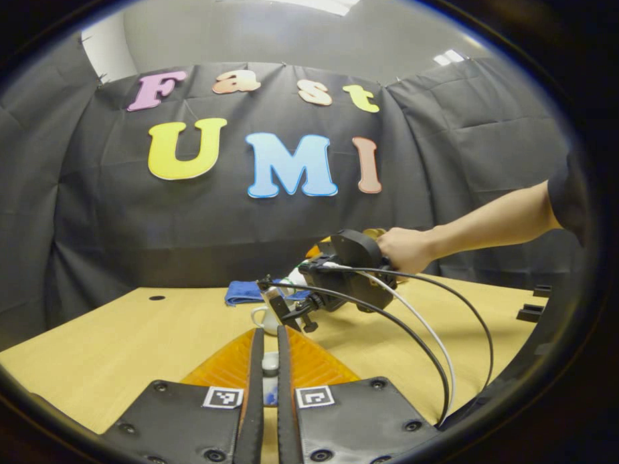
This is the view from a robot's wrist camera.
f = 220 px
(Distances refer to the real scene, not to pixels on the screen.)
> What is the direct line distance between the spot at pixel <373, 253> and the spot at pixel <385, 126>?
approximately 114.2 cm
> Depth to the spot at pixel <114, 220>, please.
approximately 59.1 cm
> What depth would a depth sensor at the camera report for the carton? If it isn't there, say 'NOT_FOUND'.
NOT_FOUND
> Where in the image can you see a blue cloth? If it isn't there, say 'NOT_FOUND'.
<245, 293>
